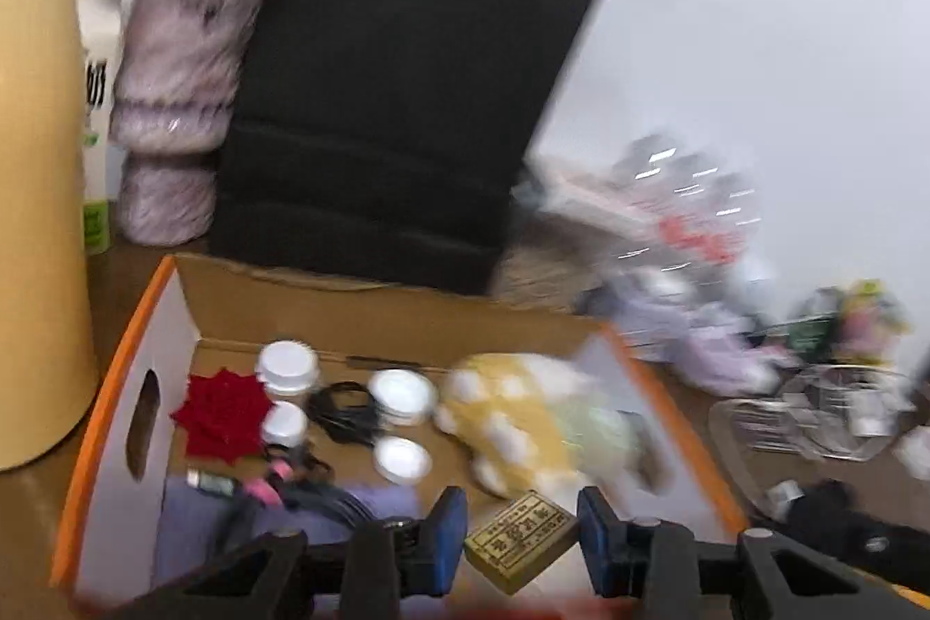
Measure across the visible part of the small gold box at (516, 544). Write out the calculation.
Actual size ≈ 3.1 cm
Edges: (480, 573), (563, 507)
Size in pixels = √((563 − 480)² + (573 − 507)²) = 106 px
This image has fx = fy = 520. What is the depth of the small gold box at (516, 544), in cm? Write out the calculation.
Depth = focal length × actual size ÷ size in pixels = 520 × 3.1 ÷ 106 = 15.2 cm
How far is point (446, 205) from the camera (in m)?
0.41
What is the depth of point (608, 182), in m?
0.48
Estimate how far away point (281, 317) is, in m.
0.31
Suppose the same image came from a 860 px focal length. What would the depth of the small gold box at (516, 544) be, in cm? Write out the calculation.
Depth = focal length × actual size ÷ size in pixels = 860 × 3.1 ÷ 106 = 25.2 cm
